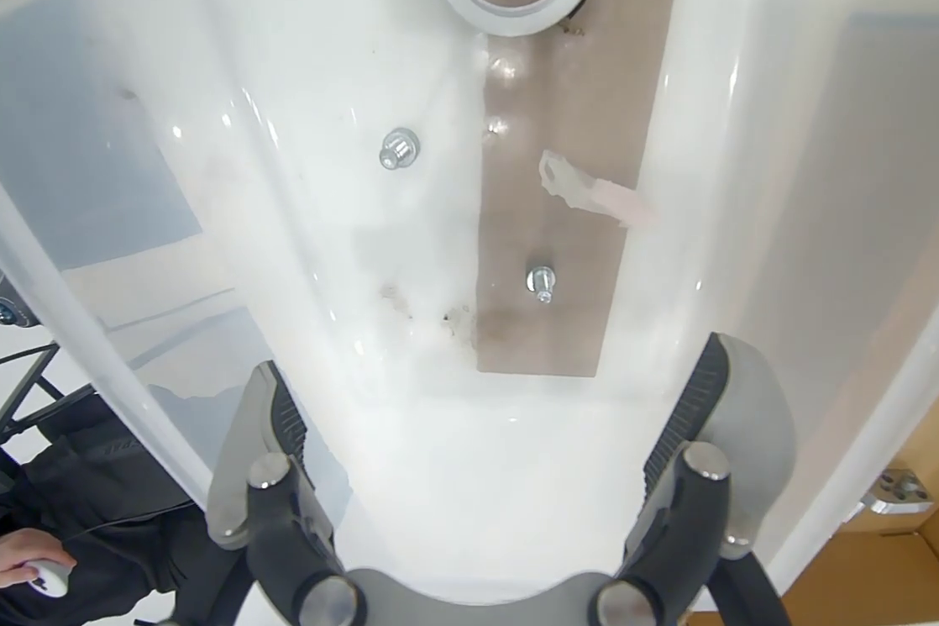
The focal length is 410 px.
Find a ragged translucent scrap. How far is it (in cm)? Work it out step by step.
Position in the image: (595, 199)
Opposite edges: (538, 168), (647, 220)
Size in pixels = sqrt((647 - 538)^2 + (220 - 168)^2) = 121 px
Real size ≈ 4.9 cm
Depth = focal length * real size / size in pixels = 410 * 4.9 / 121 = 16.6 cm
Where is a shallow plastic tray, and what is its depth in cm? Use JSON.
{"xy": [323, 164], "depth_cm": 15.4}
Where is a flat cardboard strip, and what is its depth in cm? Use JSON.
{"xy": [559, 80], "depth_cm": 13.5}
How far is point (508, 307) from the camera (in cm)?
19.0
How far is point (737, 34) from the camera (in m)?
0.124
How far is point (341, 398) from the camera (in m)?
0.231
